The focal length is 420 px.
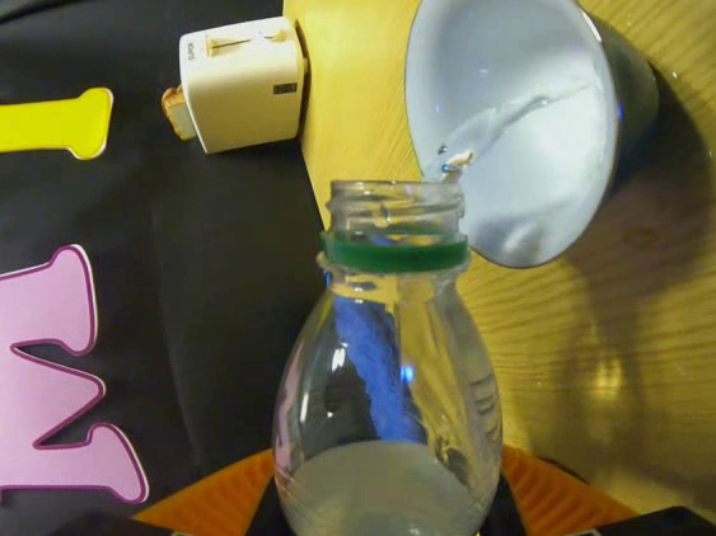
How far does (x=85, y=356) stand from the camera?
37.4 cm

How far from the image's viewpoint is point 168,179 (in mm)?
504

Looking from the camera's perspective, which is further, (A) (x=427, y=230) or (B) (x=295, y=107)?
(B) (x=295, y=107)

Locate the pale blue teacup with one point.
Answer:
(519,114)

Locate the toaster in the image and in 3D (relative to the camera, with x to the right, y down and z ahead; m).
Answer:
(240, 85), at (-0.137, -0.232, 0.411)

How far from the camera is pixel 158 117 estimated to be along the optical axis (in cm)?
53.3

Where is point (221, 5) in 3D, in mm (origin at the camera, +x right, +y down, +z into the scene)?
(-293, -596, 637)

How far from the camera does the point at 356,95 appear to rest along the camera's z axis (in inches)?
12.50

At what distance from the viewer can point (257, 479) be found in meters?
0.10

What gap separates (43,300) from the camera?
1.223ft

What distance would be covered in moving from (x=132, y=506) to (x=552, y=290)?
46.1cm

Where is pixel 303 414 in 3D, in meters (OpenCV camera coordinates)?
(-0.013, 0.039, 0.091)

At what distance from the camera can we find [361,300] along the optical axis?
0.09 meters

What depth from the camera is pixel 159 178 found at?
499 millimetres

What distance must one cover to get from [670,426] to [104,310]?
500mm

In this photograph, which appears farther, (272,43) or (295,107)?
(295,107)

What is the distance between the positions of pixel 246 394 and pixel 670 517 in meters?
0.43

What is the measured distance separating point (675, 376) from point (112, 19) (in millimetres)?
951

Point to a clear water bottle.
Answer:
(387,407)

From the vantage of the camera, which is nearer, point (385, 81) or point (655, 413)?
point (655, 413)
